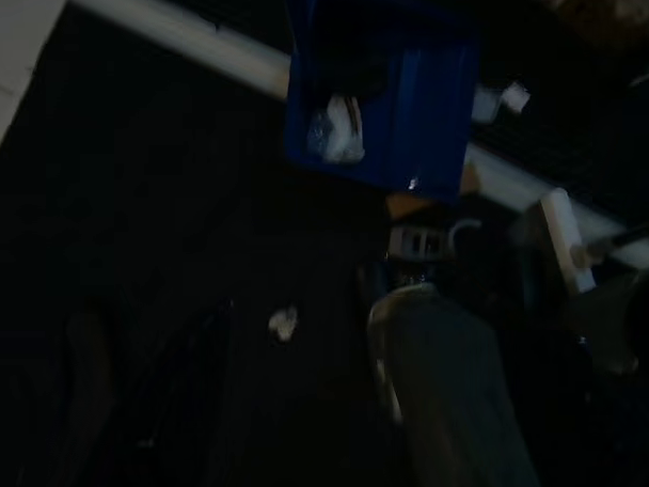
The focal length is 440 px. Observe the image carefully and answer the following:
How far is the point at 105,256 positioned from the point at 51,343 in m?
0.14

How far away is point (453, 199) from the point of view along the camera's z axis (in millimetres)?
544

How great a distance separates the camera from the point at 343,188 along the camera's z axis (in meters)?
0.57

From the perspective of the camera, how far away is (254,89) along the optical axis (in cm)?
56.0

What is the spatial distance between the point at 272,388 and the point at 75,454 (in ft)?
0.91

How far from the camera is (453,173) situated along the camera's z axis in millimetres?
548

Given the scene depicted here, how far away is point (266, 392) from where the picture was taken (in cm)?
57.8

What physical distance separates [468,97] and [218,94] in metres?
0.32

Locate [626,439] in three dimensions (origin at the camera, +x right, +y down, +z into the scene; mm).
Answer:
(46, 30, 66)

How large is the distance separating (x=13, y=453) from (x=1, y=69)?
20.06 inches

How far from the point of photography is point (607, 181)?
56.5 centimetres

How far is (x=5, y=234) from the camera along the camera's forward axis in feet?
1.85

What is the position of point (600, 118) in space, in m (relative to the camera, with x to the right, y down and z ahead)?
(0.360, -0.164, 0.560)

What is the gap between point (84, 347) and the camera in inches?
21.84

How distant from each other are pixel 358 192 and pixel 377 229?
5.4 cm

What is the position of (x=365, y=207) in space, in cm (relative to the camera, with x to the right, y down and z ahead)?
(5.3, -4.7, 57.0)

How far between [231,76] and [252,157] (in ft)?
0.36

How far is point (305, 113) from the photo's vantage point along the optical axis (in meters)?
0.51
